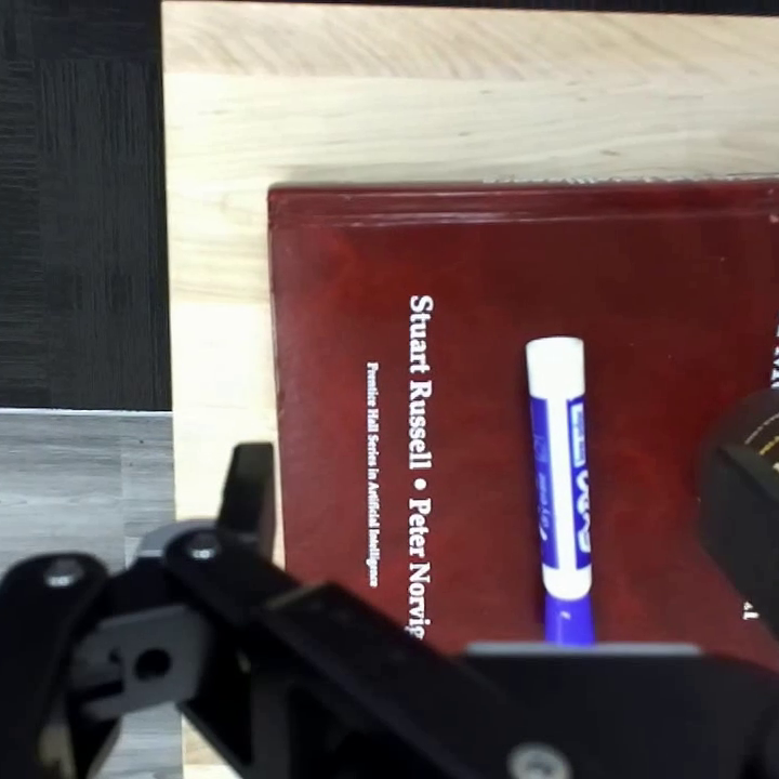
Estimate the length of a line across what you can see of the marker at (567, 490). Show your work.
Real size ≈ 1.8 cm
Edge pixels: (535, 492), (587, 490)
Apparent size = sqrt((587 - 535)^2 + (492 - 490)^2) = 52 px
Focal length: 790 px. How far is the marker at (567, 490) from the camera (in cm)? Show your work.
Depth = focal length * real size / apparent size = 790 * 1.8 / 52 = 27.3 cm
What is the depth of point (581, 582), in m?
0.290
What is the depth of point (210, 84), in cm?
29.4
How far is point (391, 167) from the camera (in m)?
0.302
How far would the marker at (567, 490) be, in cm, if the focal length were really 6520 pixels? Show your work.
Depth = focal length * real size / apparent size = 6520 * 1.8 / 52 = 225.7 cm
